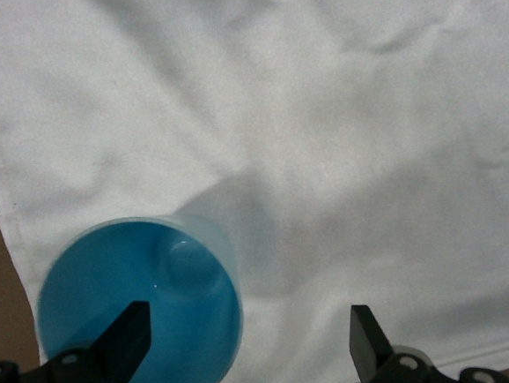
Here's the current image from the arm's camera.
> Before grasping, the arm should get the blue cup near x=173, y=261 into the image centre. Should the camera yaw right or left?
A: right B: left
B
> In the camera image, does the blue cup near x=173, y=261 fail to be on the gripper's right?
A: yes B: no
A
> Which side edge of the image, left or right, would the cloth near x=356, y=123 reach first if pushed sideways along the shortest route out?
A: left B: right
B
